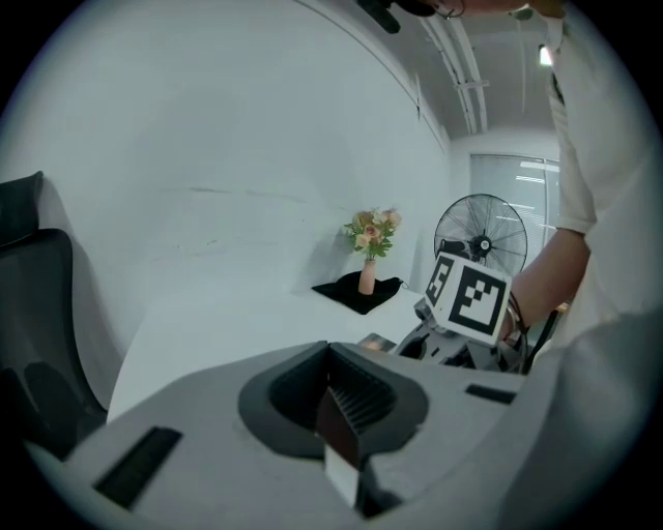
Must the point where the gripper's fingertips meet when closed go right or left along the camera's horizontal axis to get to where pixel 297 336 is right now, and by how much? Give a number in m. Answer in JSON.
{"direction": "left", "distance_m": 0.080}

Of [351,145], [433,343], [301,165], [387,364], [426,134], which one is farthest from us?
[426,134]

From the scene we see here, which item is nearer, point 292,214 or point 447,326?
point 447,326

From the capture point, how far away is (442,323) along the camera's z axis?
0.112 metres

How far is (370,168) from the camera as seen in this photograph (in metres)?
0.652

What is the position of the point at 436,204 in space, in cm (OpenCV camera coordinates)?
(110.6, -64.3, 140.8)

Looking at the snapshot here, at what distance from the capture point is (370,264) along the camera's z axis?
56.8cm

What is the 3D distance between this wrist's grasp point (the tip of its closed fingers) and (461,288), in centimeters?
11.0

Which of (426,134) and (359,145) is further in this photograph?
(426,134)

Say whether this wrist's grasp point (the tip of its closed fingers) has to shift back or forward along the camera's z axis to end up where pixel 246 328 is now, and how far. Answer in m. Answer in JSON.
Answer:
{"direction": "forward", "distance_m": 0.201}

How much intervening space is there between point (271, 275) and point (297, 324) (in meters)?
0.191

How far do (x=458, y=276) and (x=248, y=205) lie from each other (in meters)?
0.461

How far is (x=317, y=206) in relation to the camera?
52.1cm

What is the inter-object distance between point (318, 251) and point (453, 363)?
507mm

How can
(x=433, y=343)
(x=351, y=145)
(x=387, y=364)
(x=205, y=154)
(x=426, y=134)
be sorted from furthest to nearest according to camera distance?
(x=426, y=134), (x=351, y=145), (x=205, y=154), (x=433, y=343), (x=387, y=364)

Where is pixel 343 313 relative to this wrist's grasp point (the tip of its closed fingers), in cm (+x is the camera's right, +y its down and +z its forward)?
(2.5, 8.3, 32.3)

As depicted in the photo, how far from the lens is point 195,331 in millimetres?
259

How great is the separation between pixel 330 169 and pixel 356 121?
0.999ft

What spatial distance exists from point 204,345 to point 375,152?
94.0 cm

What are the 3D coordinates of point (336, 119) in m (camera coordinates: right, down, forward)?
(0.017, -0.567, 0.476)

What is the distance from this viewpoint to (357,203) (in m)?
0.647

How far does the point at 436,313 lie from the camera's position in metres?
0.125

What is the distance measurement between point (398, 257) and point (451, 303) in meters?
0.975

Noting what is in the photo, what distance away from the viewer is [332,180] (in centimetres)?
53.4

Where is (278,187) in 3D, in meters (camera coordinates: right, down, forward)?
(-0.157, -0.228, 0.419)

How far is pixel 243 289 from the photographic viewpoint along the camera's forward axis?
0.423 meters

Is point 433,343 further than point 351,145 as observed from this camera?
No
